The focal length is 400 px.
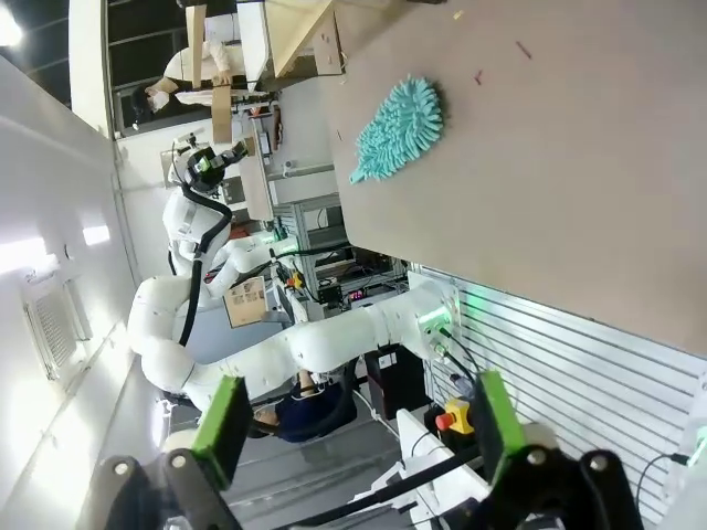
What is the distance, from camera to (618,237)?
13.49 inches

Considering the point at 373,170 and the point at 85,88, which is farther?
the point at 85,88

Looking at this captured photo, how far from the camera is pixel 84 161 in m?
3.620

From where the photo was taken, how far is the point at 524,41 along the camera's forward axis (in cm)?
37.5

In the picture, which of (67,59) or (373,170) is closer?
(373,170)

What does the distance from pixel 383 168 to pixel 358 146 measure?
18.2 centimetres

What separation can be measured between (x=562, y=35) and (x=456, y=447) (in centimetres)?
95.1

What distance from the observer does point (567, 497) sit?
7.6cm

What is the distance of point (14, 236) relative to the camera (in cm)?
193.4

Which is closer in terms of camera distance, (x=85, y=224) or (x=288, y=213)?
(x=288, y=213)

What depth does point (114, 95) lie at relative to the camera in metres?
4.411

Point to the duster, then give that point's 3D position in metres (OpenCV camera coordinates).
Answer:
(401,126), at (0.078, -0.238, 0.618)

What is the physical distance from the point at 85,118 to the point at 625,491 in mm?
5791

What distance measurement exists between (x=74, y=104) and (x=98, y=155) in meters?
0.837

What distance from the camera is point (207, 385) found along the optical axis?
75.8 centimetres

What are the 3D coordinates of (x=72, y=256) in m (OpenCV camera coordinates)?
(-2.522, -0.142, 2.951)

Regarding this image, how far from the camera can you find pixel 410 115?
56.3 centimetres

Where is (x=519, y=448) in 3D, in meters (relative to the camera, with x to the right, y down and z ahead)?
(0.043, 0.046, 0.091)
